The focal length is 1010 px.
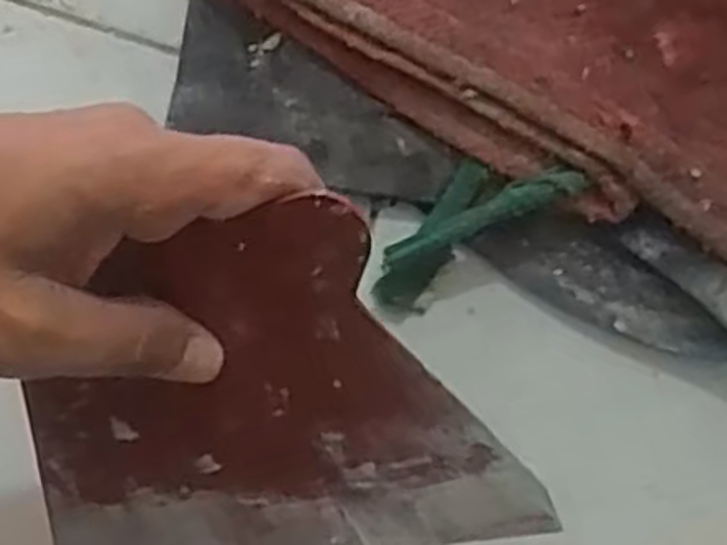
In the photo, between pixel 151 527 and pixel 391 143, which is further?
pixel 391 143

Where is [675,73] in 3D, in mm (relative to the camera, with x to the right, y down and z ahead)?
(136, -88, 451)

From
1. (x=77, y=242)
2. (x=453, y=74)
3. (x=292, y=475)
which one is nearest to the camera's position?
(x=77, y=242)

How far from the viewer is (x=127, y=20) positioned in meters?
0.45

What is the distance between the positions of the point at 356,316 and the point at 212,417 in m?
0.06

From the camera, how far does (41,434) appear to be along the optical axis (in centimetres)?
32.5

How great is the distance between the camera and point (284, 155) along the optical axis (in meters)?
0.27

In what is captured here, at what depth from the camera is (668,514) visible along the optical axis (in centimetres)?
44.3

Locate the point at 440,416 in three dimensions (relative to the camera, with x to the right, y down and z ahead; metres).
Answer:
(0.022, 0.041, 0.293)

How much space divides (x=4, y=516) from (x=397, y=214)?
0.21 m

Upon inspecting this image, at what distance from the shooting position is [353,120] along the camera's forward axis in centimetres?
44.0

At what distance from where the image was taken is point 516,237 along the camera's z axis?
1.472 feet

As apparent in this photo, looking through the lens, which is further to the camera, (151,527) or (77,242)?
(151,527)

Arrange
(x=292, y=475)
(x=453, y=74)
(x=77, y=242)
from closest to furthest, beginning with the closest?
1. (x=77, y=242)
2. (x=292, y=475)
3. (x=453, y=74)

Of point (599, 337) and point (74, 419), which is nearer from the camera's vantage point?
point (74, 419)

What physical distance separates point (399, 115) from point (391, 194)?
0.04m

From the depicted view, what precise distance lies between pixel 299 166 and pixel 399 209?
183 millimetres

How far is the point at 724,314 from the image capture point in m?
0.43

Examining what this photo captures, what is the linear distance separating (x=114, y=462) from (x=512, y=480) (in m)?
0.13

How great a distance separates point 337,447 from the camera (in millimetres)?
305

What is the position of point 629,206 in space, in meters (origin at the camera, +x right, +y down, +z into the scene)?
(0.111, -0.028, 0.430)

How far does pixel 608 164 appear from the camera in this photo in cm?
42.4

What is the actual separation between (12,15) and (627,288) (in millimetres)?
303
